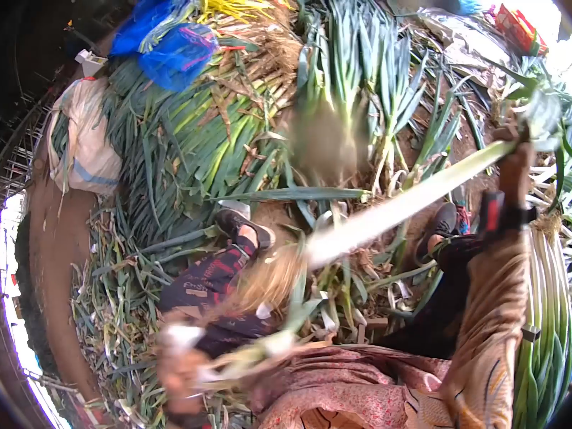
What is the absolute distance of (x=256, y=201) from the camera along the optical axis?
0.83 m

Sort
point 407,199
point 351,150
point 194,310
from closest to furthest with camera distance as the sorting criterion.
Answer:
1. point 407,199
2. point 194,310
3. point 351,150

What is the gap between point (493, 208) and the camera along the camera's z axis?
0.18 meters

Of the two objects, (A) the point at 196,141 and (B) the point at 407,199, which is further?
(A) the point at 196,141

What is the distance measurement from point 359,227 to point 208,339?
35.2 cm

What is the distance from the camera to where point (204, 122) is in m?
0.74

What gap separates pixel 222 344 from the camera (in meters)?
0.36

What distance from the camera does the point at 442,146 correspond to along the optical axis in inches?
24.67

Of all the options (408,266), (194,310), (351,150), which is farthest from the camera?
(351,150)

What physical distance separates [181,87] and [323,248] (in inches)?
31.88

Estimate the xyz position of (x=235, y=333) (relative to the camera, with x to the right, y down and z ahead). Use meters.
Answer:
(-0.100, 0.234, 0.378)

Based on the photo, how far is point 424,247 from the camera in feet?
1.94

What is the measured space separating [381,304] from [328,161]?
0.53 metres

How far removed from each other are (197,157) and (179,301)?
55.4 centimetres

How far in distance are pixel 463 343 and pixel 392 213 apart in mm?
211

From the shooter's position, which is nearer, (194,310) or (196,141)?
(194,310)

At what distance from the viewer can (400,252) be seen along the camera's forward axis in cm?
65.6

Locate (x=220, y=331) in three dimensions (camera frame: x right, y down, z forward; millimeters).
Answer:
(-129, 231, 378)

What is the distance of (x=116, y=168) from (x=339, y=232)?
4.361 ft

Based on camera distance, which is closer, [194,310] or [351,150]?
[194,310]

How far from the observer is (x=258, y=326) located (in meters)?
0.43

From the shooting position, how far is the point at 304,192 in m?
0.76

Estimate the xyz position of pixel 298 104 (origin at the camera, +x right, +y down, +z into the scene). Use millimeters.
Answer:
(45, -413, 751)
